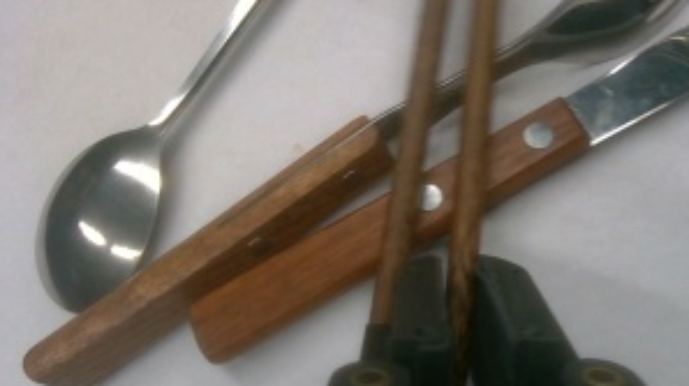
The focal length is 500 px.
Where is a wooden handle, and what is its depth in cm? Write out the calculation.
Pixel: (130, 317)
Endpoints: (41, 382), (383, 140)
Size in the image = √((383 − 41)² + (382 − 140)²) = 419 px
Actual size ≈ 9.7 cm
Depth = focal length × actual size ÷ size in the image = 500 × 9.7 ÷ 419 = 11.6 cm
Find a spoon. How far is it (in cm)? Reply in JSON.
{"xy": [102, 202], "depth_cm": 13.6}
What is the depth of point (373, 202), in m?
0.113
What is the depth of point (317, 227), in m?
0.121
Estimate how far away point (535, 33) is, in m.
0.112
